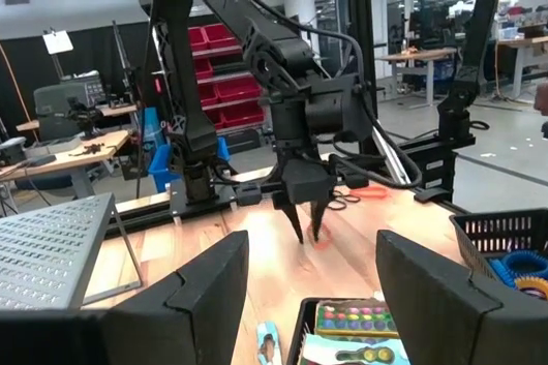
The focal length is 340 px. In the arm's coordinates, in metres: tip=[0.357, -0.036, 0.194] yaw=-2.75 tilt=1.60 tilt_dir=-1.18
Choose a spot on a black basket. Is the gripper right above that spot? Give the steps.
Black basket: at (498, 233)
Going straight down, the gripper lands: below the image
Offset right in the image ≈ 0.215 m
Offset up in the image ≈ 0.264 m
Image right, in the arm's axes = (cos(yaw), sin(yaw)) = (cos(-2.75), sin(-2.75)) = (-0.924, -0.382)
Image up, in the arm's axes = (-sin(yaw), cos(yaw)) = (0.382, -0.924)
Move = offset right × image right + offset up × image up = 0.215 × (-0.924, -0.382) + 0.264 × (0.382, -0.924) = (-0.098, -0.326) m
New position = tip + move = (0.357, -0.036) + (-0.098, -0.326) = (0.259, -0.362) m
Length of the move = √((-0.098)² + (-0.326)²) = 0.340 m
Lined up (within 0.02 m)? 0.340 ≥ 0.02, so no
